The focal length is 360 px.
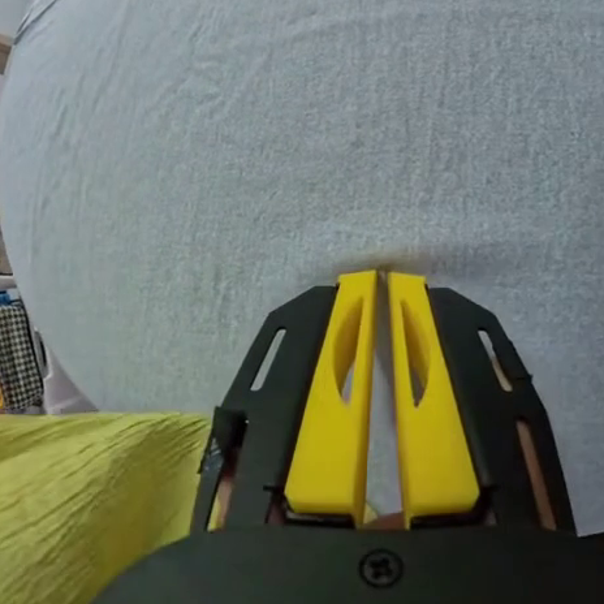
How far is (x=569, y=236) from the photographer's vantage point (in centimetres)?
14.0

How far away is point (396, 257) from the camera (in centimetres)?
18.2

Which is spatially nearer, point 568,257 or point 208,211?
point 568,257

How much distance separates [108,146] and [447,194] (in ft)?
0.945

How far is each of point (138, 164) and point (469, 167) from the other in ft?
0.800

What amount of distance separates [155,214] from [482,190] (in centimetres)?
22.4

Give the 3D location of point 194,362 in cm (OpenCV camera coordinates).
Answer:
(-7.7, 4.2, 25.6)

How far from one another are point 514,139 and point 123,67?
0.338m

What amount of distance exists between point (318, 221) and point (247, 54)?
0.133 meters

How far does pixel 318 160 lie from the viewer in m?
0.198

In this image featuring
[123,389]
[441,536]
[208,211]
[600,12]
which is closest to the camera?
[441,536]

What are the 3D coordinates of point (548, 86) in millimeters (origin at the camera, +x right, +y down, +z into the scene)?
(119, -112, 135)

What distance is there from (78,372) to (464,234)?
37.6 cm

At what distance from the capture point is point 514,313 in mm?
156

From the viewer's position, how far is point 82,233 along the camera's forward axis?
1.020ft

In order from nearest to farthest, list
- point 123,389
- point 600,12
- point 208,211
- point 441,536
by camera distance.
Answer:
point 441,536 < point 600,12 < point 208,211 < point 123,389

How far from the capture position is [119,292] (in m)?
0.289

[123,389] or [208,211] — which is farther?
[123,389]

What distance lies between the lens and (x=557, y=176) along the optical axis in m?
0.139

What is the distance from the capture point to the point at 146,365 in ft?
0.931

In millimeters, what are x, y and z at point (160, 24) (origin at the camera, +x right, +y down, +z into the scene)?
(-139, -238, 260)

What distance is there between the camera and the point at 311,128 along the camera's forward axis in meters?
0.199

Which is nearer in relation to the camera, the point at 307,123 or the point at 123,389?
the point at 307,123
